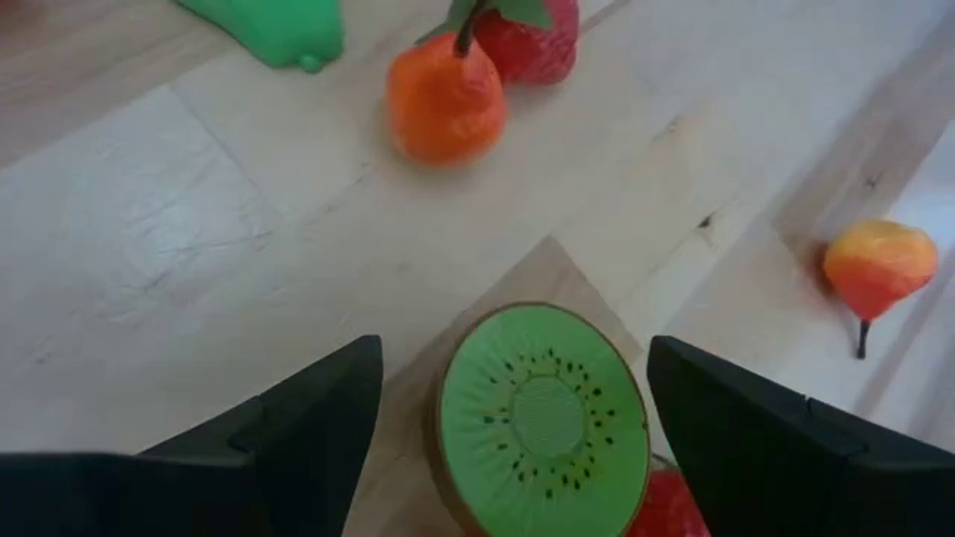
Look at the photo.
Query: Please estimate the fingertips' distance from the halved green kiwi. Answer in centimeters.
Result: 1.7 centimetres.
